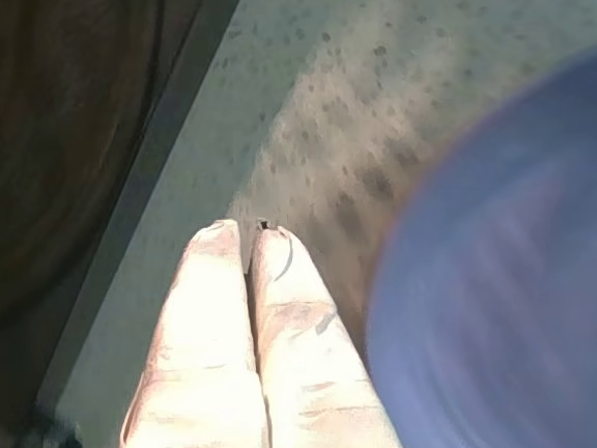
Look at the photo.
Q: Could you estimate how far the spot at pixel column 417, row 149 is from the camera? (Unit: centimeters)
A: roughly 24.6cm
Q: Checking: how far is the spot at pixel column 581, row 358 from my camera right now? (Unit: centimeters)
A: roughly 23.3cm
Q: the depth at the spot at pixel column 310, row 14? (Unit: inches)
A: roughly 9.6in
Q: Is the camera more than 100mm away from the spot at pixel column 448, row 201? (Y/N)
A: Y
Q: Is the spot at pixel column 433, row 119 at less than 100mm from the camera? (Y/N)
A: N
